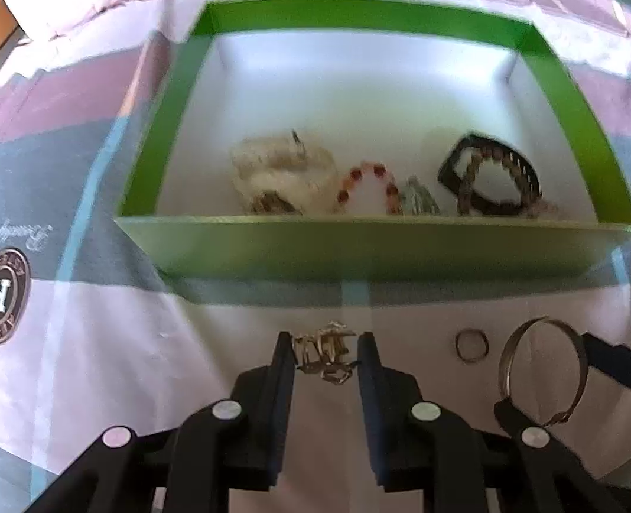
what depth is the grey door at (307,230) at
This photo doesn't show any grey door.
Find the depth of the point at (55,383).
approx. 18.1 centimetres
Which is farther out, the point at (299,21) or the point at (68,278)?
the point at (299,21)
